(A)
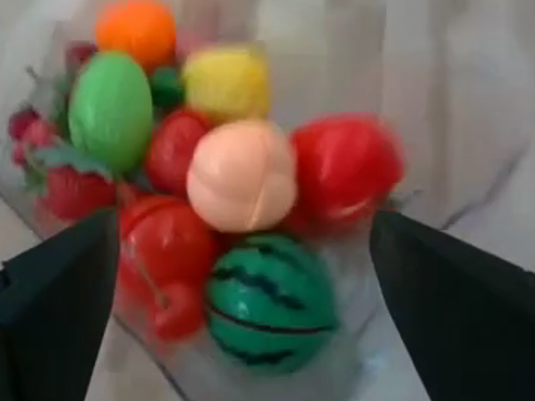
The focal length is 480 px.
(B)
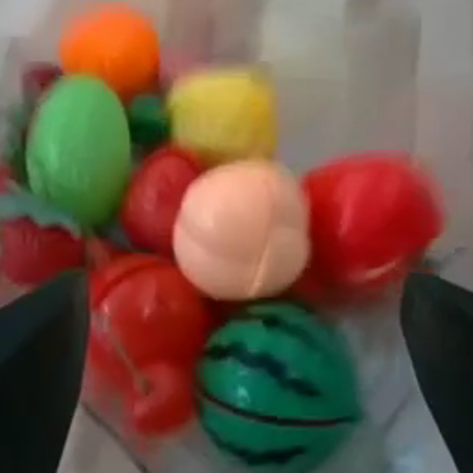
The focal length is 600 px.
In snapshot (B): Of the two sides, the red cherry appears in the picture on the left.
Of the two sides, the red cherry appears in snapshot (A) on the left.
